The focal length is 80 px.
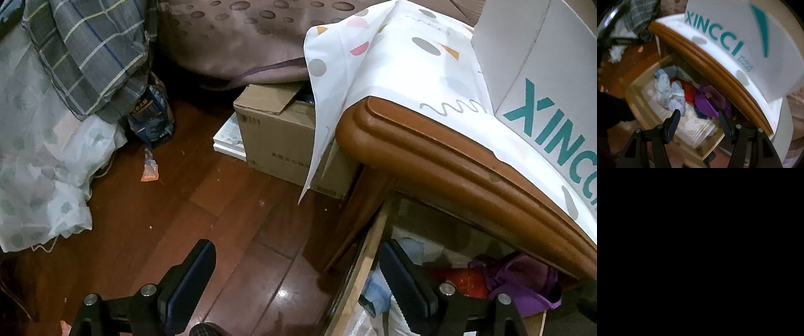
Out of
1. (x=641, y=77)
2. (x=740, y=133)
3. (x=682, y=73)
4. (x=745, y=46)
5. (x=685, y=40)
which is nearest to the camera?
(x=740, y=133)

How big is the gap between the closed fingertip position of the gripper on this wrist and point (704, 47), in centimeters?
11.2

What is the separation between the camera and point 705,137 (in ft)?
0.886

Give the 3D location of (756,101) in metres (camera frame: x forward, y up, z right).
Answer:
(0.116, -0.024, 0.104)

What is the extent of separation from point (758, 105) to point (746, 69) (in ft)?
0.231

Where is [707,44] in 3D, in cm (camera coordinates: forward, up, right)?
(13.7, 8.6, 1.7)

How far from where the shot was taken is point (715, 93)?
240mm

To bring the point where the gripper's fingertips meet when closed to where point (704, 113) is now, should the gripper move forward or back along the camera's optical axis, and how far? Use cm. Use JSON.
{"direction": "forward", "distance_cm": 9.6}

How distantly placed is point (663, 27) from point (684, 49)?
99 mm

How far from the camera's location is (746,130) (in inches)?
2.43

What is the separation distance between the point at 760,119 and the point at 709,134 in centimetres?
21.8

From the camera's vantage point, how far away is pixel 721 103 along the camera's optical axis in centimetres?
23.0

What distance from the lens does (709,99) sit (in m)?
0.239

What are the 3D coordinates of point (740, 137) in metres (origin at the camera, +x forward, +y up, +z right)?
(0.054, -0.043, 0.036)

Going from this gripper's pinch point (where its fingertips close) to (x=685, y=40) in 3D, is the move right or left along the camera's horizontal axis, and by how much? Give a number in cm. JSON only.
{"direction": "left", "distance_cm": 2.7}

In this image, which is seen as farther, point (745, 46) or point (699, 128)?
point (699, 128)

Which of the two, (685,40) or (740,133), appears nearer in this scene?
(740,133)

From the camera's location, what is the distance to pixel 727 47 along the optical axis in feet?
0.421

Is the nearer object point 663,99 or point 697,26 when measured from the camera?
point 697,26

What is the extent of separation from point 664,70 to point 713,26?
0.242 meters

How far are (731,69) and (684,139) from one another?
28.1cm

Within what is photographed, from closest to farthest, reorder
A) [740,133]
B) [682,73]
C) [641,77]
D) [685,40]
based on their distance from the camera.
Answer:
[740,133], [685,40], [641,77], [682,73]

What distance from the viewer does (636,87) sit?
0.780 ft

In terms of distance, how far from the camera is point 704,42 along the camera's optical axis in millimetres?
137

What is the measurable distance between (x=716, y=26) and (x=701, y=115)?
0.270 m

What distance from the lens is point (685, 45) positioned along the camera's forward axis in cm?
13.2

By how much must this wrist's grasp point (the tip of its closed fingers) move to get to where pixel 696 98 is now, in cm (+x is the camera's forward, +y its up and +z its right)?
(11.2, 0.7, -0.8)
